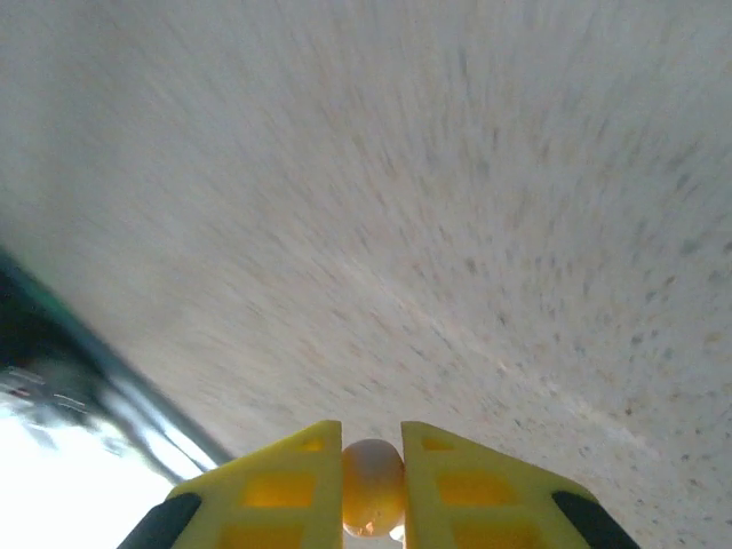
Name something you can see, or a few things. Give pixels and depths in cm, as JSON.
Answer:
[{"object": "speckled counter", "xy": [458, 172], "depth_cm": 17.0}]

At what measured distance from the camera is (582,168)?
0.15m

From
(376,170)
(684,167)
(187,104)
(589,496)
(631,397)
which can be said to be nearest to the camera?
(589,496)

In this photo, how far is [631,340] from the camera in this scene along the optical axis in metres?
0.15

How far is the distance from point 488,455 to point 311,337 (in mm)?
161

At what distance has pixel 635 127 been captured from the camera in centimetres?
13.9

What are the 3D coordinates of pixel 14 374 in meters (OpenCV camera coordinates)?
(-0.294, 0.079, 0.368)

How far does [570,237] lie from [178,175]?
205 millimetres

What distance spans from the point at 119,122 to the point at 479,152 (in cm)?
22.2

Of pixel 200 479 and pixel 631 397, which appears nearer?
pixel 200 479

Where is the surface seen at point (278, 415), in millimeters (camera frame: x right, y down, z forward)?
(-50, 77, 253)

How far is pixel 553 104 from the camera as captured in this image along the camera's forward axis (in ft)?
0.49

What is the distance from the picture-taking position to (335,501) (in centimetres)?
6.1

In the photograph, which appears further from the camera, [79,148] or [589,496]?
[79,148]

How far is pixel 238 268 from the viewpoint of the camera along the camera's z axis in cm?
24.2

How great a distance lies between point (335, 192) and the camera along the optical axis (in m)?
0.20

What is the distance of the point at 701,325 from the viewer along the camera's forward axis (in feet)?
0.46

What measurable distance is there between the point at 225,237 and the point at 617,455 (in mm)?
206
